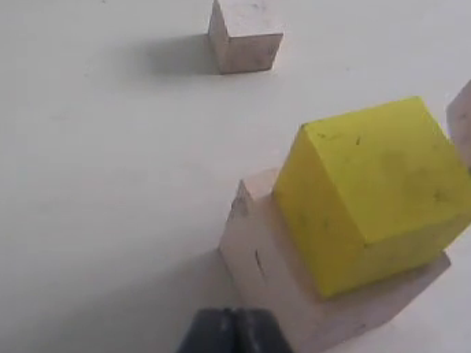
Query: Jaw opening for the yellow cube seen at [377, 190] in centimetres? Say it as you would aloud.
Result: Eight centimetres
Query: quick check: the big pale wood cube seen at [264, 262] or the small pale wood cube seen at [245, 32] closer to cam?
Result: The big pale wood cube
Query: Along the viewing direction, how far away is the yellow cube seen at [377, 190] in centimetres? Say it as you would aloud.
Result: Twenty-seven centimetres
